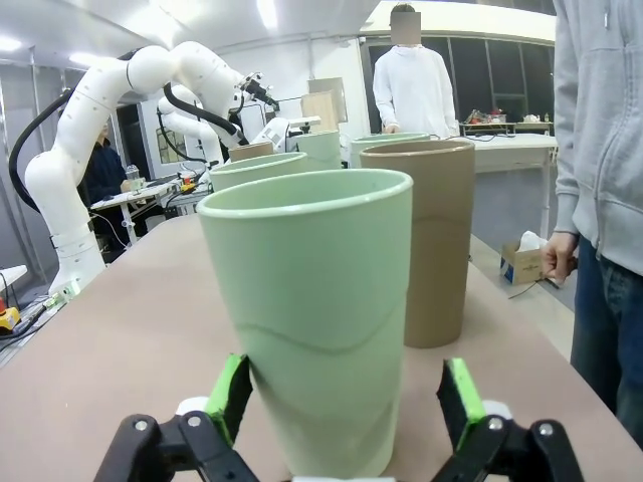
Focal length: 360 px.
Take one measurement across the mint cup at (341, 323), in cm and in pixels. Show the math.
Actual size ≈ 5.9 cm
Edge pixels: (232, 320), (403, 325)
Size in pixels = √((403 - 232)² + (325 - 320)²) = 171 px
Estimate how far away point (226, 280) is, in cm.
10.9
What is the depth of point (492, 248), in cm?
271.1
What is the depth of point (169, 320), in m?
0.396
